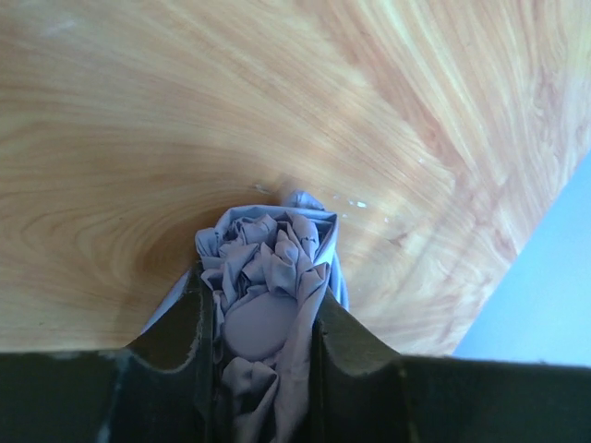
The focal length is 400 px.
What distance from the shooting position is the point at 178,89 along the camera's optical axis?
108mm

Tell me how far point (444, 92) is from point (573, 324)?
0.637 metres

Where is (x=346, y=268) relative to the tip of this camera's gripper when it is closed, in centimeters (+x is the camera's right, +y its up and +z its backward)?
(4.2, -0.9, -9.1)

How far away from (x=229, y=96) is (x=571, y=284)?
757 mm

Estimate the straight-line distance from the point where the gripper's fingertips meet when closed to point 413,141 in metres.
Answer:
0.124

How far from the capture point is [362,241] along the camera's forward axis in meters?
0.238

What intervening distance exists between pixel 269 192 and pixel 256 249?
0.042 metres

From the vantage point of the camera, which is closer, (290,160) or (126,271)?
(126,271)

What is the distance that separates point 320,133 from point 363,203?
0.065 m

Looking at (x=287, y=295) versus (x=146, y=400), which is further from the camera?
(x=287, y=295)

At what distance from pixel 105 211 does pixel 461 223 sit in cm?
32.0

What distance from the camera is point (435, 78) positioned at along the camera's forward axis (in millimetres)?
208

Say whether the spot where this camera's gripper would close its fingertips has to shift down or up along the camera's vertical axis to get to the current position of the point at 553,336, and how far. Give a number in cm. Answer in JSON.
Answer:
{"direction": "down", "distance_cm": 17.3}

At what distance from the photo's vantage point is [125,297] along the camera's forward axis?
0.129 metres

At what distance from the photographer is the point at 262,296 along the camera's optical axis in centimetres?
10.8

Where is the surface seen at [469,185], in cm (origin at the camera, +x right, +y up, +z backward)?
(13.8, 2.8, -32.8)

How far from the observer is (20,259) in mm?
98

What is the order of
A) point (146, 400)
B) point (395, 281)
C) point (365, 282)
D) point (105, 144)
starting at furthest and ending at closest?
point (395, 281) → point (365, 282) → point (105, 144) → point (146, 400)

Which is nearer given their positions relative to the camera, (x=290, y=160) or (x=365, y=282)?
(x=290, y=160)

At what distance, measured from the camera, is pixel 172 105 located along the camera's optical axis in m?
0.110

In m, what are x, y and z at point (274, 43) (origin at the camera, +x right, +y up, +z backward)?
(-0.007, 0.056, -0.125)

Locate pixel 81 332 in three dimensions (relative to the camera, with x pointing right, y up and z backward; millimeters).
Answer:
(-69, -36, -123)

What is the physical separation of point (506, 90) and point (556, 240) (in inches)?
21.18

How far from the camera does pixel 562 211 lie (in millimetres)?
717

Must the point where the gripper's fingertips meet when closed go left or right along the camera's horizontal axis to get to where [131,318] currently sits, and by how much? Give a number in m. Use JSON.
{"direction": "left", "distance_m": 0.045}

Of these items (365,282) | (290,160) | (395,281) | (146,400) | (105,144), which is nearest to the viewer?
(146,400)

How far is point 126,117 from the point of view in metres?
0.101
